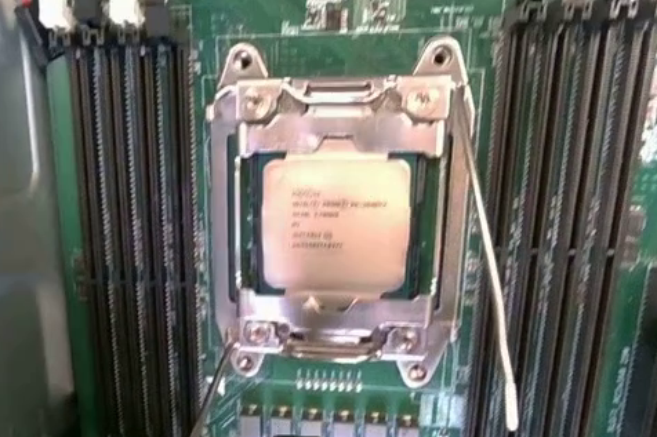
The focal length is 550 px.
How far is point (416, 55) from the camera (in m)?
0.15
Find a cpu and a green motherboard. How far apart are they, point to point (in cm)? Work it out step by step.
Cpu: at (331, 222), depth ≈ 15.9 cm
Green motherboard: at (347, 6), depth ≈ 15.1 cm
Offset in the image plane ≈ 6.0 cm
Depth offset = 15.9 - 15.1 = 0.8 cm
Total distance = √(offset in the image plane² + depth offset²) = √(6.0² + 0.8²) = 6.1 cm
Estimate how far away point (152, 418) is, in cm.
19.1
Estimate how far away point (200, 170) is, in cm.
16.8
